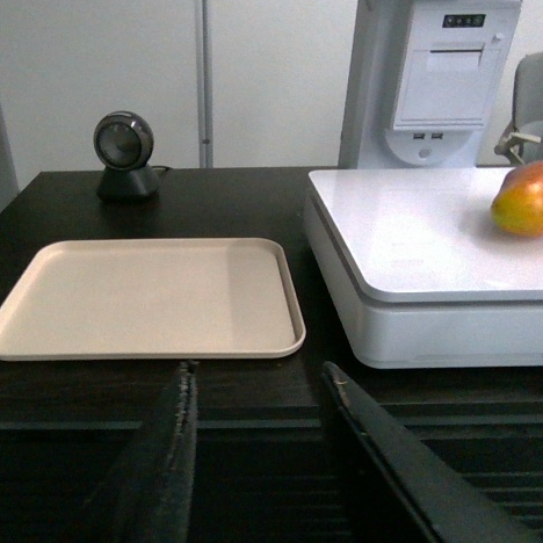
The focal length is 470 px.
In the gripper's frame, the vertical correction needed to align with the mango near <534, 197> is 7.3 cm down.
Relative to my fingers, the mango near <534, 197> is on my right.
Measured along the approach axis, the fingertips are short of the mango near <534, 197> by 29.4 cm.
